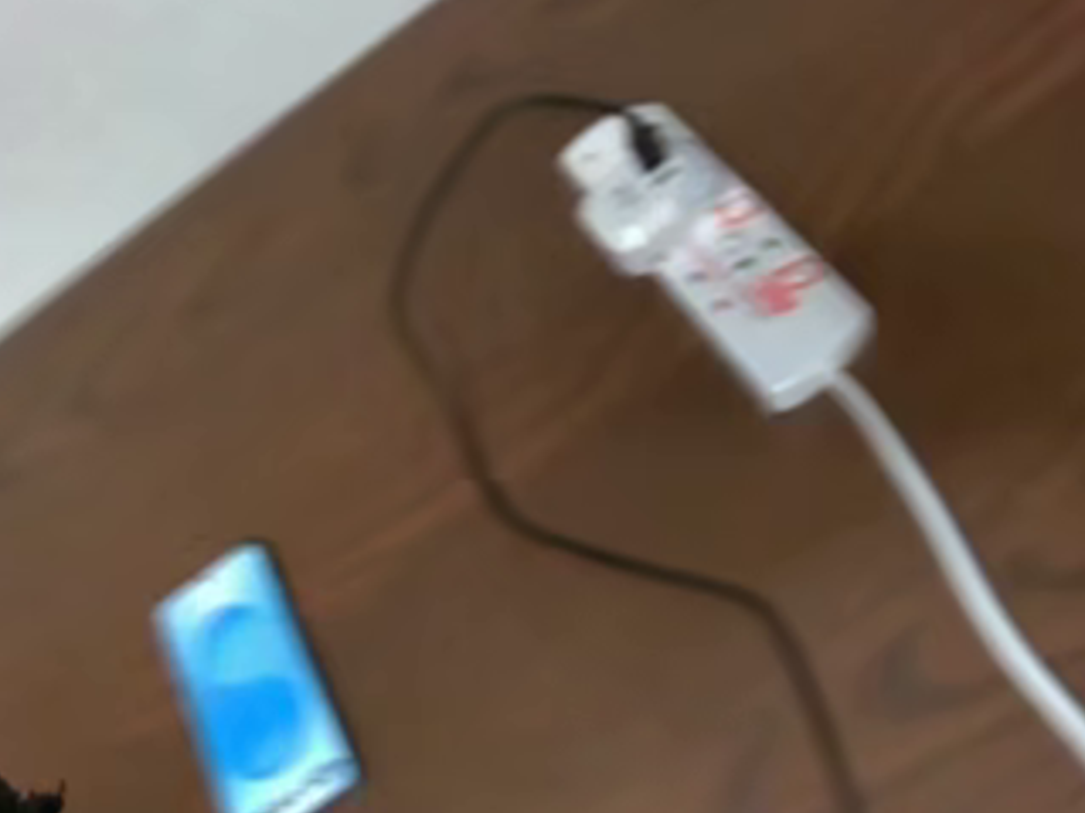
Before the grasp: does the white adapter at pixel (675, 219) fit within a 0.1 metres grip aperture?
yes
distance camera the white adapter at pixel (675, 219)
Around 565 millimetres.
